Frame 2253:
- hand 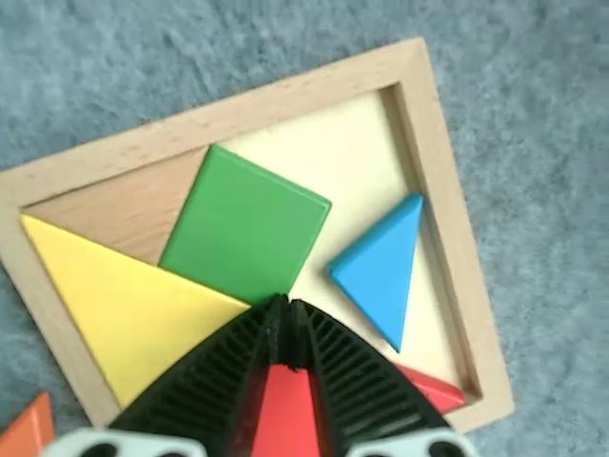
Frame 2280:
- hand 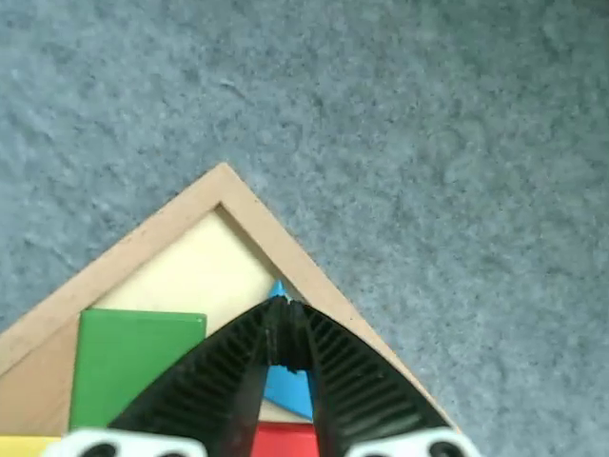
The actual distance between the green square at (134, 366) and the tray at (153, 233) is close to 4 cm.
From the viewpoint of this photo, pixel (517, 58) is 17 cm away.
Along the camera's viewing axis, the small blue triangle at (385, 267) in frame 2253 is 12 cm out.
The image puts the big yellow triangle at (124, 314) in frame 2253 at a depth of 11 cm.
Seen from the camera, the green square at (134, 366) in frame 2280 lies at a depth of 12 cm.
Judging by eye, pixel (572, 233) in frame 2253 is 14 cm from the camera.
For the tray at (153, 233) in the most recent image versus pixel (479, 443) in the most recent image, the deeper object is pixel (479, 443) in the most recent image.
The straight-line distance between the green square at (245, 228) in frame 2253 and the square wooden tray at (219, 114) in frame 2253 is 3 cm.
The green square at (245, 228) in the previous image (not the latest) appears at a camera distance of 11 cm.
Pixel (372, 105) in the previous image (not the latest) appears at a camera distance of 12 cm.
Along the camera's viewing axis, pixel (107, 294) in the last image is 13 cm out.
